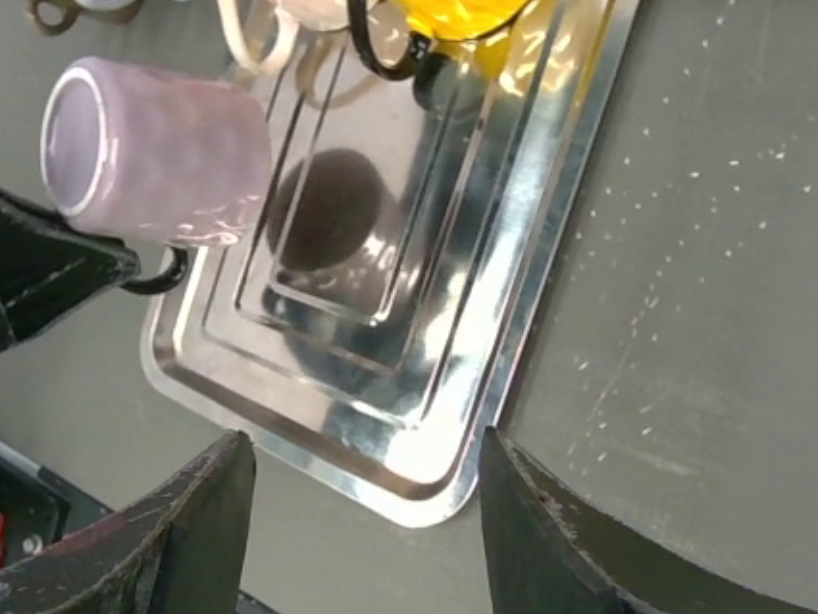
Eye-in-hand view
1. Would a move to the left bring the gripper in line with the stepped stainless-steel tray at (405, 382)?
No
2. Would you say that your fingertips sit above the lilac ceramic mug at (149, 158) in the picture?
No
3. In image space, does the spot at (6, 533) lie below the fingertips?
Yes
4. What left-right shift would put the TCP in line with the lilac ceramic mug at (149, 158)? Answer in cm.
10.2cm left
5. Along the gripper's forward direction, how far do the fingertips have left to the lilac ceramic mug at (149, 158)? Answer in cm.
20.3cm
